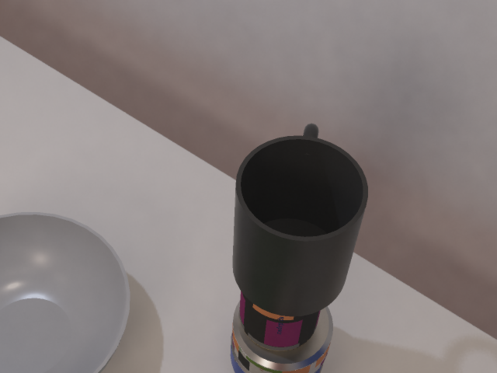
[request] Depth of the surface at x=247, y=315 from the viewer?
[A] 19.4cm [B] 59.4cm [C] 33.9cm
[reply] B
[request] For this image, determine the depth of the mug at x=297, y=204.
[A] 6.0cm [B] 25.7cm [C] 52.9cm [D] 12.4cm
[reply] C
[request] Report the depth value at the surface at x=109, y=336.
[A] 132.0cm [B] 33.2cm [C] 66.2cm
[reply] C
